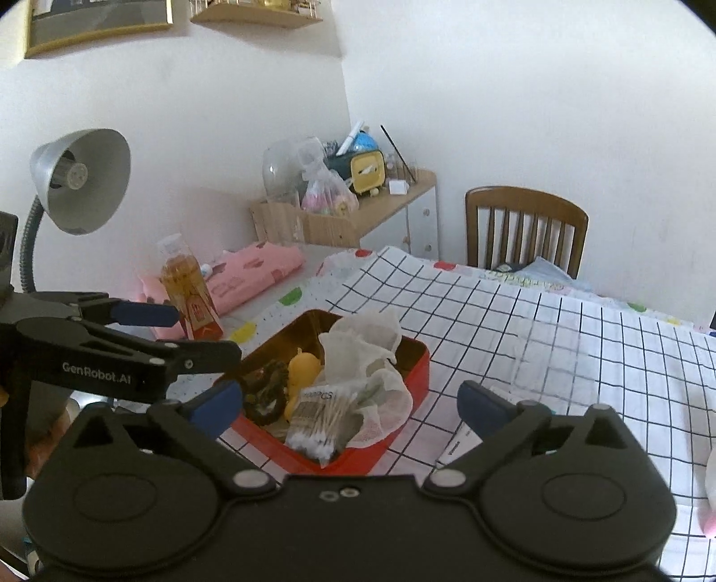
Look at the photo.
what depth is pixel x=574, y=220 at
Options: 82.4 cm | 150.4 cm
82.4 cm
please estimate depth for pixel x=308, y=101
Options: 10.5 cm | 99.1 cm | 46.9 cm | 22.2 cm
99.1 cm
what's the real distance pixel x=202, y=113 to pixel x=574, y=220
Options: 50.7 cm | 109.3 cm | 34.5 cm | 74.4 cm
109.3 cm
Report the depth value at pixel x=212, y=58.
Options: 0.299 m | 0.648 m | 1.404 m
0.648 m
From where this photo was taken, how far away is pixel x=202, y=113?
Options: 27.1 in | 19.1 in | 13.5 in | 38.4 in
27.1 in
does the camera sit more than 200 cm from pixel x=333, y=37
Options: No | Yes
No
